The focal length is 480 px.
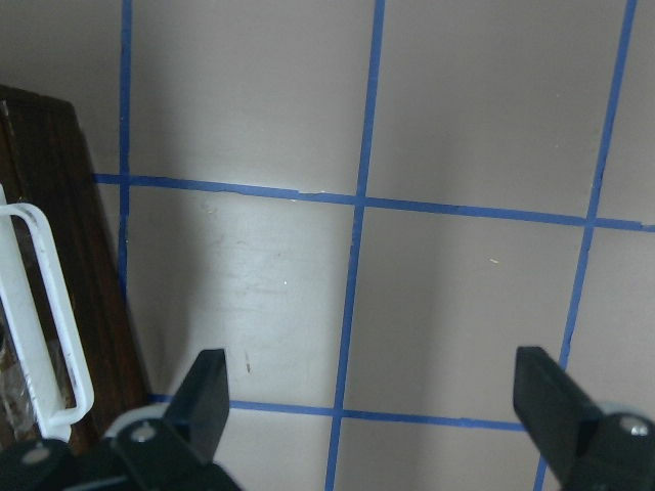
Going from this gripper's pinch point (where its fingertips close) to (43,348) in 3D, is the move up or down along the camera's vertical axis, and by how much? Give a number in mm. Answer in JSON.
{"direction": "down", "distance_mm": 37}

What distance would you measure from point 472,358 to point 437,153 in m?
0.221

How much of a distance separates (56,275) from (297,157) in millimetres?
237

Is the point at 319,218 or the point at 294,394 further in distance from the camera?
the point at 294,394

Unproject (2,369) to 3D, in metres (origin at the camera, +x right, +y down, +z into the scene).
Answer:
(-0.220, 0.083, 0.315)

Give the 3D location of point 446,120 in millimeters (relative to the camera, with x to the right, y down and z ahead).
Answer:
(108, -121, 468)

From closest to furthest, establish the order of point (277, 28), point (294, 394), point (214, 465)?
point (214, 465)
point (277, 28)
point (294, 394)

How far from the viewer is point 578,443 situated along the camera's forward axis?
0.108 metres

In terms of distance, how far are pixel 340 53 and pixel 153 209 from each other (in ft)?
0.787

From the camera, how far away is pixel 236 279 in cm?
49.7

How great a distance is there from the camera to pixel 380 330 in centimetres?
50.9

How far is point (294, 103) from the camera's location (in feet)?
1.524

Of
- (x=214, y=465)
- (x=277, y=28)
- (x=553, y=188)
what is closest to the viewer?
(x=214, y=465)

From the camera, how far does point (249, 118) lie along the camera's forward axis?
46.7cm

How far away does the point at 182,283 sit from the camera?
1.631 ft

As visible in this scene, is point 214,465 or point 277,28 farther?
point 277,28

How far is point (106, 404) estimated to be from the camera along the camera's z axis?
0.424m

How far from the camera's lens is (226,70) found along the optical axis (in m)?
0.458

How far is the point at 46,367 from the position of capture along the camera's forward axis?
0.346 m

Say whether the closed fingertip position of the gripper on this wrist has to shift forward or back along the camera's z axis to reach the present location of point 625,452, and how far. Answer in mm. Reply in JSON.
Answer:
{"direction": "back", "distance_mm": 67}

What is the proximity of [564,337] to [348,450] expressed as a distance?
0.873 ft

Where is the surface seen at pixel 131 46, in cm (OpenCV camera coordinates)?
(-19.4, -18.7, 45.3)

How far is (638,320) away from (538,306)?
0.109m

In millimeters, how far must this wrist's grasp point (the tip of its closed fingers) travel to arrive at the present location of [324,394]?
385

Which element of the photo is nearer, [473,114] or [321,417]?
[473,114]

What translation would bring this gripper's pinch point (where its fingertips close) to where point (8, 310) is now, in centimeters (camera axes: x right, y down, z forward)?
(-23.3, 0.6, 16.4)

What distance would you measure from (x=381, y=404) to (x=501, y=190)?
10.29 inches
